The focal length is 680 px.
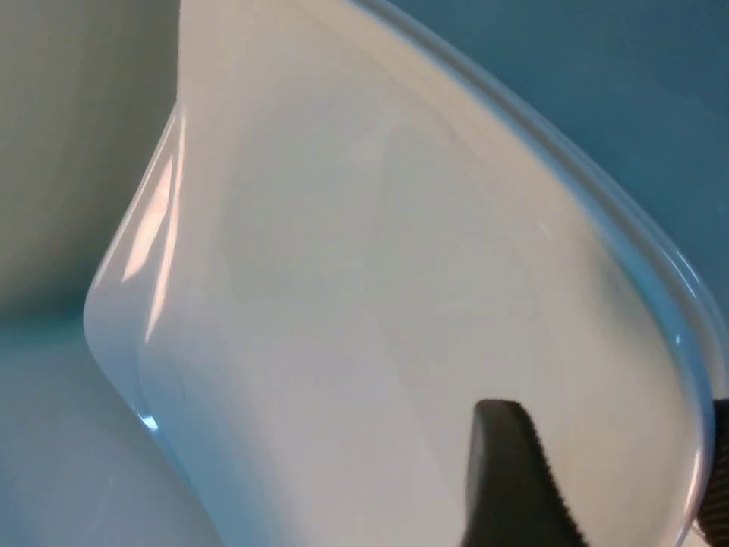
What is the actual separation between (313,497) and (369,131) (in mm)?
154

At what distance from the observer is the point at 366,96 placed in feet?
0.816

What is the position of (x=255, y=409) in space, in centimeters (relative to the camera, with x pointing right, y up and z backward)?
(-4.9, -6.1, -30.6)

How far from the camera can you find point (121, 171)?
0.353 meters

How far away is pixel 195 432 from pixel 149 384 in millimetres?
40

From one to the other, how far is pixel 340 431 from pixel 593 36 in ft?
0.570

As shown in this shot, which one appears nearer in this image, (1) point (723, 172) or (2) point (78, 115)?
(1) point (723, 172)

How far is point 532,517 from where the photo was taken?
8.9 cm

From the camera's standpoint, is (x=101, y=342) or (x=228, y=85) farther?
(x=101, y=342)

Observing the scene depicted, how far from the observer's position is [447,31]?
248 millimetres

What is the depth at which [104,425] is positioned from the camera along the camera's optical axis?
1.153 ft

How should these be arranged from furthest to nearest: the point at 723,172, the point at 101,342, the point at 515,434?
the point at 101,342
the point at 723,172
the point at 515,434

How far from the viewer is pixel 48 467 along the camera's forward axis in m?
0.326

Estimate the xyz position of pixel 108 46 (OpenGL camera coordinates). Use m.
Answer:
(-0.115, 0.102, -0.306)

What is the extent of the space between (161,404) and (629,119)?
0.257 meters

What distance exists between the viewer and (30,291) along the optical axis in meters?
0.367

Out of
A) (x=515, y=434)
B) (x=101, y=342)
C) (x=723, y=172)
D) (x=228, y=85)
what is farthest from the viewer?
(x=101, y=342)

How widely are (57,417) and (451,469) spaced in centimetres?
21.0

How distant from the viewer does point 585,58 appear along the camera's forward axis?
0.728 feet

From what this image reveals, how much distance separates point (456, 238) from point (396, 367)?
2.24 inches

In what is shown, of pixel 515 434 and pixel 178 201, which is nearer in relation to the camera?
pixel 515 434

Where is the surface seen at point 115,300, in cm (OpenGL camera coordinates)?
(-13.0, -1.4, -35.3)

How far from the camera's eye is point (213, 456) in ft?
1.077
